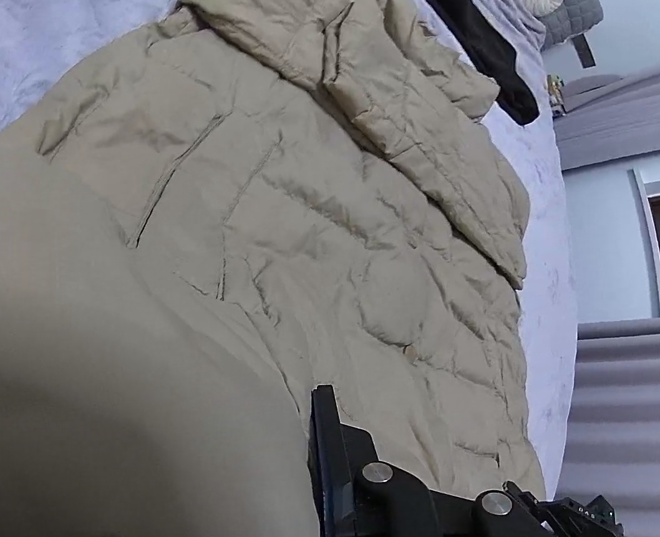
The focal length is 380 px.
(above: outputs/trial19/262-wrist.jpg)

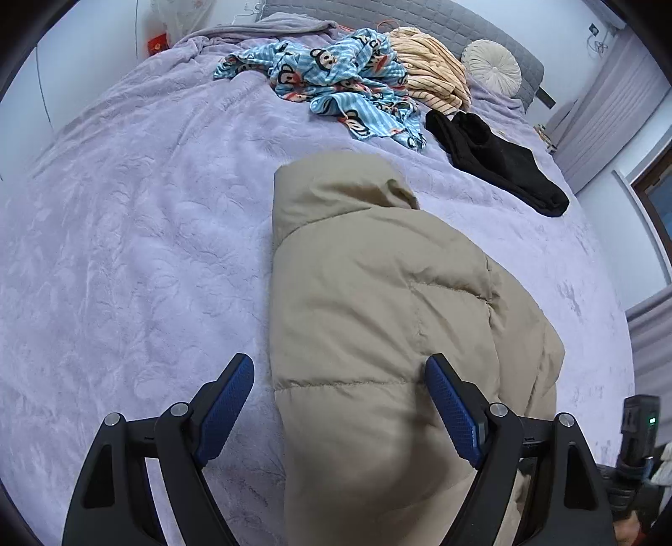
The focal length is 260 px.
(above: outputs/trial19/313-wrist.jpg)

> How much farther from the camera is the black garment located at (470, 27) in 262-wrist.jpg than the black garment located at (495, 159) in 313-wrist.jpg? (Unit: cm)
20.2 cm
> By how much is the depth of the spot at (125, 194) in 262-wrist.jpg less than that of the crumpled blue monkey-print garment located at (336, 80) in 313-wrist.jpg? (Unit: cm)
24.3 cm
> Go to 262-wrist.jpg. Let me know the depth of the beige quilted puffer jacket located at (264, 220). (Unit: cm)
21.0 cm
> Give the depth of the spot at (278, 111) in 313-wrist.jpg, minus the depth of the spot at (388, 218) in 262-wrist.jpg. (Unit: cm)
8.0 cm
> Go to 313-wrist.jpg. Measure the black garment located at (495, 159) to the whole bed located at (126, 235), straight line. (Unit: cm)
67.1 cm
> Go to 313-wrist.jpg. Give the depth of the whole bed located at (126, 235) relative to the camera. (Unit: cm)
20.6 cm
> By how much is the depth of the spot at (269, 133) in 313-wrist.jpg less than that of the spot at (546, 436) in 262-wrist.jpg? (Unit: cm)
28.9 cm
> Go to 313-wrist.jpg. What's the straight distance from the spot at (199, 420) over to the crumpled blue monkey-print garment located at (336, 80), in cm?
56.6 cm
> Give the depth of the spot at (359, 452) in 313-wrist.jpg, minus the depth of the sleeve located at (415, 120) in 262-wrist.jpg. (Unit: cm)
-26.3 cm
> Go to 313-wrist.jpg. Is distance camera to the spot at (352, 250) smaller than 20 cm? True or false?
true
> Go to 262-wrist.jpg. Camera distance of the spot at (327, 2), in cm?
30.3 cm
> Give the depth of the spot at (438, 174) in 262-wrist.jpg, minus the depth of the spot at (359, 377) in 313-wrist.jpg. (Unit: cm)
26.4 cm
